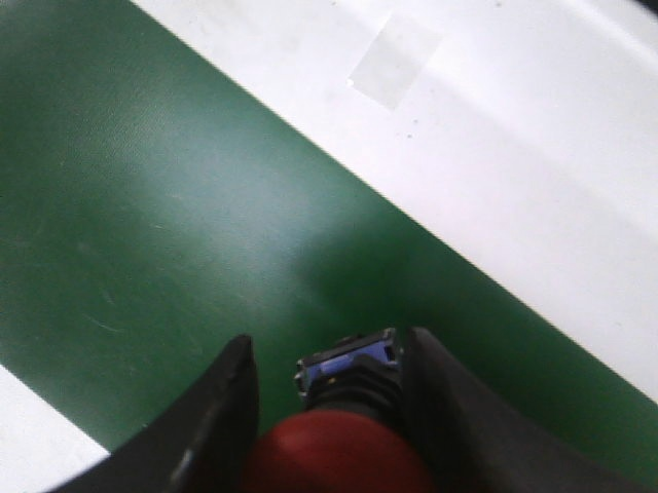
the depth at point x=321, y=88?
a. 27.3 centimeters b. 48.2 centimeters
a
Estimate how far from the lens point x=596, y=175 is.
a. 12.5 centimeters b. 5.8 centimeters c. 26.6 centimeters d. 56.9 centimeters
c
how much behind point x=295, y=460 is point x=287, y=58
a. 30.8 centimeters b. 10.0 centimeters c. 17.5 centimeters d. 54.0 centimeters
c
For point x=239, y=477 and point x=595, y=397, whose distance to the camera is larger?
a. point x=239, y=477 b. point x=595, y=397
b
Say how far point x=287, y=58 is from point x=239, y=477.
a. 44.0 centimeters b. 22.9 centimeters
b
